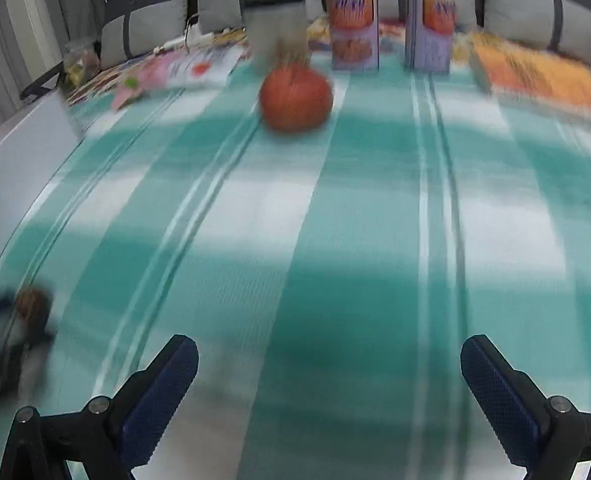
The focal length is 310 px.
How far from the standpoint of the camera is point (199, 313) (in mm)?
169

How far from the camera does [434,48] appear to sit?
30.5 centimetres

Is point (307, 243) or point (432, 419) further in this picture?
point (307, 243)

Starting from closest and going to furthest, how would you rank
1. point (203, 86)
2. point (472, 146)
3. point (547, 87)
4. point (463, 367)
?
point (463, 367) → point (472, 146) → point (547, 87) → point (203, 86)

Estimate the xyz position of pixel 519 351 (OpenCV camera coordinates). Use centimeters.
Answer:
(11.2, 5.7, 12.0)

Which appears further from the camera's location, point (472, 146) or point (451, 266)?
point (472, 146)

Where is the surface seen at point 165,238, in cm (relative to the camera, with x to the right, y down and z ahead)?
(-9.4, -0.1, 21.2)

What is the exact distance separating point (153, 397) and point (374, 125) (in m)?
0.266

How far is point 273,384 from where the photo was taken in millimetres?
137

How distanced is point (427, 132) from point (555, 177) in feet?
0.403

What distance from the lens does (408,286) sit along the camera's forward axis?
0.519 feet

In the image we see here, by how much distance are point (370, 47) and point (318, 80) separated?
0.155 metres

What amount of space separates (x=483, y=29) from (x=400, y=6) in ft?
1.101

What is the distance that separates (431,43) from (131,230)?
1.257 ft

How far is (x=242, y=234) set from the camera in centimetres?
20.2

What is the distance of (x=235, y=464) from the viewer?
114 millimetres

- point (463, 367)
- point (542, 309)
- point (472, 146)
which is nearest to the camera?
point (463, 367)

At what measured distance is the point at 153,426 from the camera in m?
0.071

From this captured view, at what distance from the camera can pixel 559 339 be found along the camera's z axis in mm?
117

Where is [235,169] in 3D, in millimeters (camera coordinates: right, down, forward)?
(-50, -58, 250)

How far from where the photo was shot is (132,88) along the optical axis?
1.357 feet

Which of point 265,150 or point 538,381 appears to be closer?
point 538,381

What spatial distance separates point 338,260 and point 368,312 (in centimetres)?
3.6
